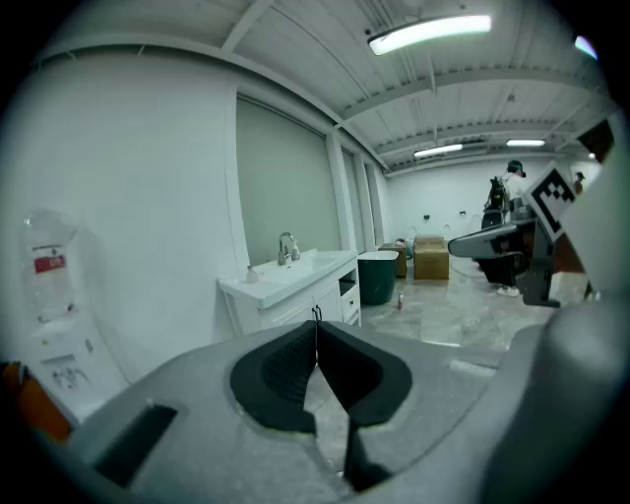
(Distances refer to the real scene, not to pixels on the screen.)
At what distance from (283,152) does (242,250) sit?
3.926ft

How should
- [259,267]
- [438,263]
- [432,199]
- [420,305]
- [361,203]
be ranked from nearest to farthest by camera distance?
[259,267], [420,305], [438,263], [361,203], [432,199]

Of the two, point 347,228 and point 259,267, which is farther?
point 347,228

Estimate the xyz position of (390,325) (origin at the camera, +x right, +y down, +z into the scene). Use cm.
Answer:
(79.1, 78.6, 138.2)

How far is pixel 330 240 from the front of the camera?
2104mm

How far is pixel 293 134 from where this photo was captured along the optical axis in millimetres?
1555

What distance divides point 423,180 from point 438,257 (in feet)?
9.993

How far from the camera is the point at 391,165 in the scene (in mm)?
3986

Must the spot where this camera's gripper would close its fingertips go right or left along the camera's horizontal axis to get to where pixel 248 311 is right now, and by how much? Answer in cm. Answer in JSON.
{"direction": "left", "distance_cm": 34.4}

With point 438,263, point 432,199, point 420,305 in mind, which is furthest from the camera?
point 432,199

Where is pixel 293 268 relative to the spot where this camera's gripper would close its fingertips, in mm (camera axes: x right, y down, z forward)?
(-181, 83, 1064)

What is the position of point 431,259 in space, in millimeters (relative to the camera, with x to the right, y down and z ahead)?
(1970, 139, 2148)

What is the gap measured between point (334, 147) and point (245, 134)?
1443 millimetres

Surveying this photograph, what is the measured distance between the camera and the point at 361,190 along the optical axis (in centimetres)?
286.3

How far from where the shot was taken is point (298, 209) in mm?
1624

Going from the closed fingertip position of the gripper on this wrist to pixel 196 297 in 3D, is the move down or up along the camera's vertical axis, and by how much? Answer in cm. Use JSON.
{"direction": "down", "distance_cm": 23.2}

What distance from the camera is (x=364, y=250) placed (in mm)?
3052

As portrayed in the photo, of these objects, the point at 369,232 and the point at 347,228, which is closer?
the point at 347,228

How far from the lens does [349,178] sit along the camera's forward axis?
2604 millimetres

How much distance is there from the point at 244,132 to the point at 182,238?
1101mm

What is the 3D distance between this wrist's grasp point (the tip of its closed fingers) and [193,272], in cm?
97.3

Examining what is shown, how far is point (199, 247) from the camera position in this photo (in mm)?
770

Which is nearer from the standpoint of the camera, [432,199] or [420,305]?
[420,305]

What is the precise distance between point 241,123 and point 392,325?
2.495 metres

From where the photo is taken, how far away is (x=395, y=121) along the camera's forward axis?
203.2 centimetres

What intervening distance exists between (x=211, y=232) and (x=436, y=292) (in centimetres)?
266.6

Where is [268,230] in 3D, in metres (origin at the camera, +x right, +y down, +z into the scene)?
(-0.433, -0.187, 1.318)
